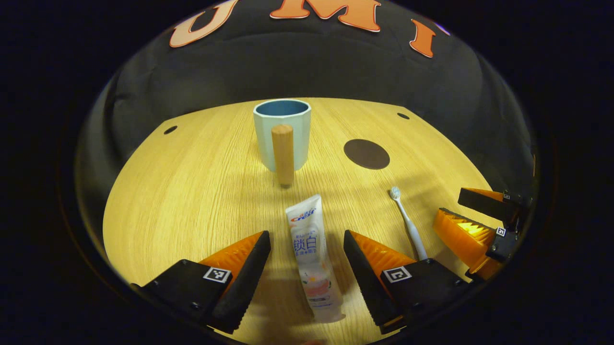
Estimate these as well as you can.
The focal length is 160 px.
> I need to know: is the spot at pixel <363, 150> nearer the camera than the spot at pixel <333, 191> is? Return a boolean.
False
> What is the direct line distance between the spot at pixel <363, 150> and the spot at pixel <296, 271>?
Estimated: 24.5 centimeters.
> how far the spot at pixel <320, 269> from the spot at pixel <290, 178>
Close to 12.3 centimeters.
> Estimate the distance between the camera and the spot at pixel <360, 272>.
I'd say 8.7 centimeters.
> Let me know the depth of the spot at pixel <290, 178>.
Estimated at 18.9 centimeters.
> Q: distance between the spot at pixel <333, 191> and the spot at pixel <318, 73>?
Roughly 47.1 centimeters.
